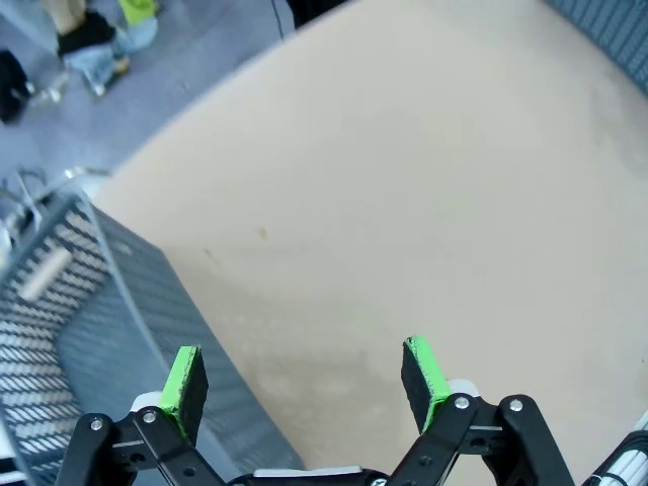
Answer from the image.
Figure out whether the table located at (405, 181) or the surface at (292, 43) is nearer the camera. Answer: the table located at (405, 181)
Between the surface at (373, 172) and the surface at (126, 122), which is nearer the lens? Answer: the surface at (373, 172)
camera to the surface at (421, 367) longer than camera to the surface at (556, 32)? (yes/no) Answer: no
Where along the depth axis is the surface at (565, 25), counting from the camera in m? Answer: 0.364 m
